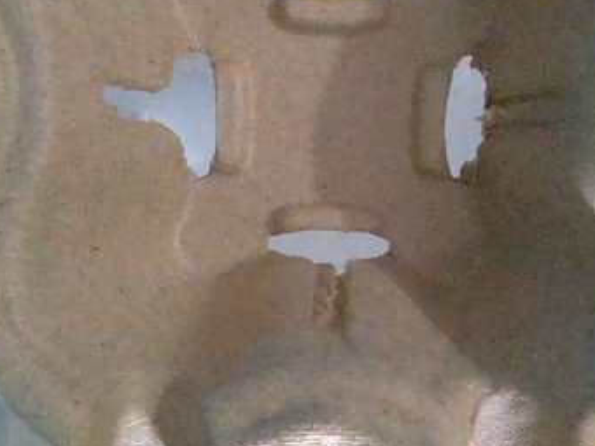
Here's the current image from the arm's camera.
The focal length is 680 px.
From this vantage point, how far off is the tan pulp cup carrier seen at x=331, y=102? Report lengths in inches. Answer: It's about 4.7 inches away.
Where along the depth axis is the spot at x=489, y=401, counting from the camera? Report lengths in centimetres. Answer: Around 9.2 centimetres.
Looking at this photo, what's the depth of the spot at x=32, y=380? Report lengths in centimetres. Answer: 8.5 centimetres or so.
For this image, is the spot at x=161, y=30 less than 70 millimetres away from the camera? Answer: No.
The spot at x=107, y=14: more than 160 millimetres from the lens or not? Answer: No.
